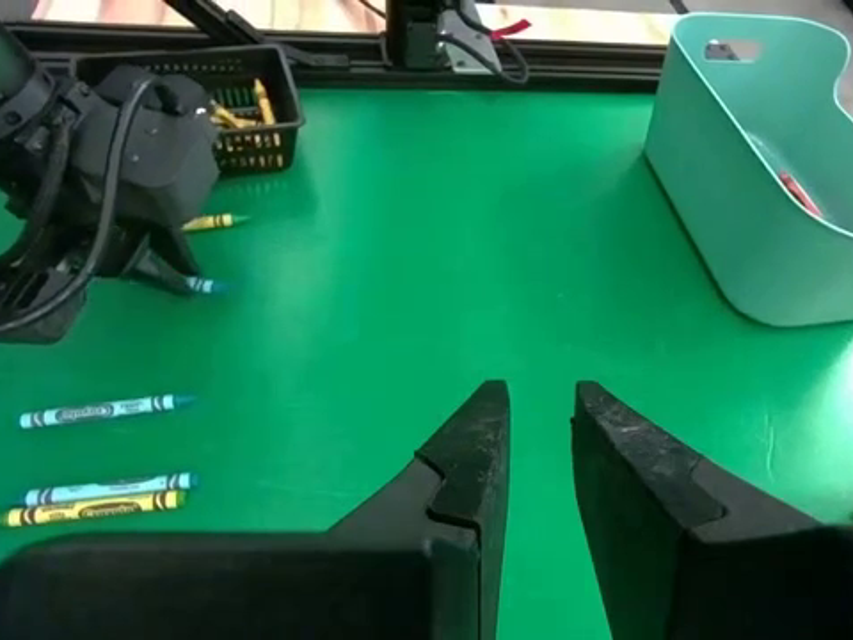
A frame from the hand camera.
Splitting the image with a vertical line between the blue crayon near (205, 285) and the yellow crayon near (23, 516), is the blue crayon near (205, 285) in the left or right part?
Right.
Sweeping a ruler's edge bottom-to-top across the picture, which object does it meet first, the yellow crayon near (23, 516) or the blue crayon near (205, 285)?
The yellow crayon.
Which way, left or right in the camera view, would the blue crayon near (205, 285) need to slide to close the horizontal gap with the yellow crayon near (23, 516)?
Left.
